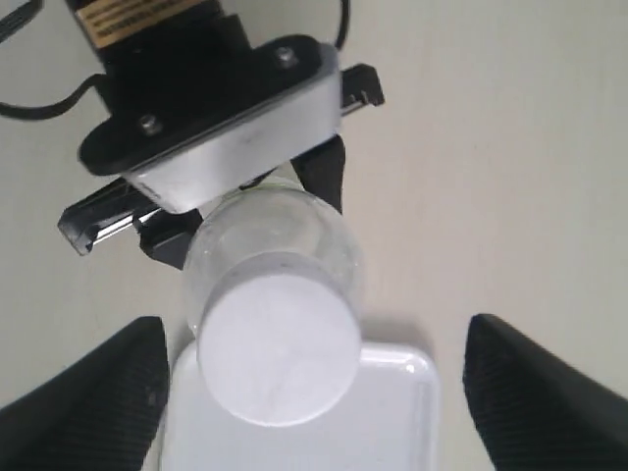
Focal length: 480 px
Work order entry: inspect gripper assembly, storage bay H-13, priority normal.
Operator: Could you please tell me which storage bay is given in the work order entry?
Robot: The storage bay given is H-13.
Operator: which one closer to camera, the spot at pixel (233, 444) or the spot at pixel (300, 255)? Tell me briefly.
Robot: The spot at pixel (300, 255), I think.
Operator: Can you tell me which is farther away, the spot at pixel (566, 151) or the spot at pixel (32, 348)? Answer in a sentence.
Robot: It would be the spot at pixel (566, 151).
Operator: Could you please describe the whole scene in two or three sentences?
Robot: A black and pale grey robotic gripper is holding a clear, rounded container with a round white end that faces the camera. Below it, a white rectangular object with rounded corners lies on a plain, light-coloured surface. Two dark, blurry shapes show at the lower left and lower right edges of the photo.
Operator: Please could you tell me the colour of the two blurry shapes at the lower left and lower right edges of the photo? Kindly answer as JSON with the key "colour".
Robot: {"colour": "black"}
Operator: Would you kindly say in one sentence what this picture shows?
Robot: The picture shows a mechanical gripper grasping a see-through container with a round white end, above a white rectangular object on a light surface.
Operator: Camera-wise, the cap at (277, 339) or the spot at pixel (206, 138), which is closer? Answer in a sentence.
Robot: The cap at (277, 339) is in front.
